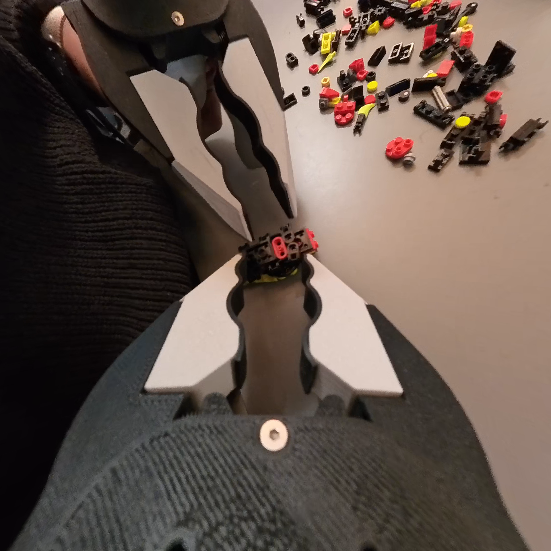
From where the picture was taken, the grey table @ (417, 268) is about 14.6 cm away.
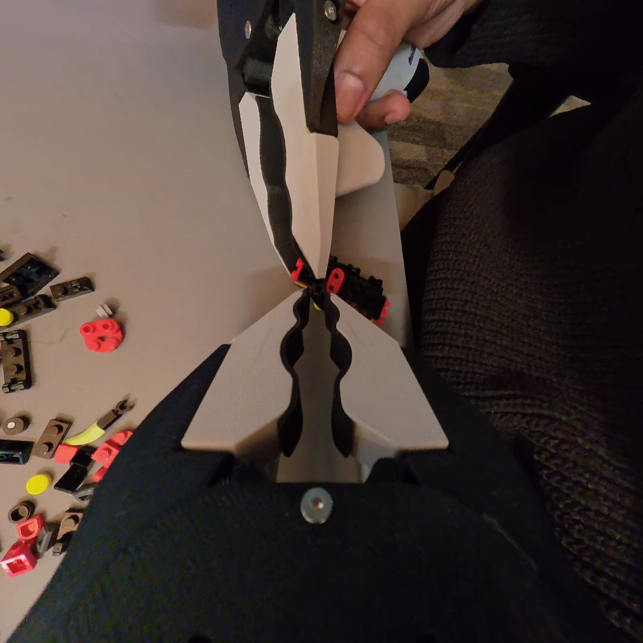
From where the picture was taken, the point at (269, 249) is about 17.1 cm away.
